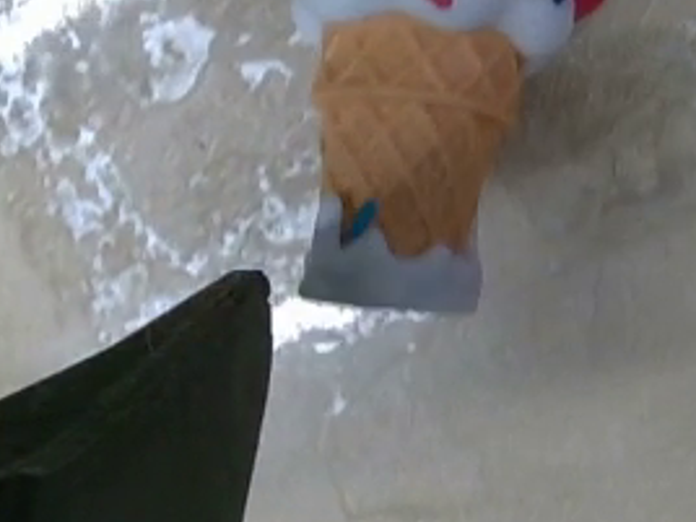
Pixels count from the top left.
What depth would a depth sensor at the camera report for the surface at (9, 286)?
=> 8.3 inches.
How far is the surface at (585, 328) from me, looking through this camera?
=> 7.4 inches.
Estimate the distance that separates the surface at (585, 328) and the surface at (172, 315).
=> 3.5 inches.
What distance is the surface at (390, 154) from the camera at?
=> 5.6 inches.
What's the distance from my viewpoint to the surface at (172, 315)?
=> 5.1 inches.
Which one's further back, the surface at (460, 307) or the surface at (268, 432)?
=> The surface at (268, 432).
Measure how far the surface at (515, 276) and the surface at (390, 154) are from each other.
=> 2.2 inches.
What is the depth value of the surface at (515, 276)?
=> 7.4 inches.
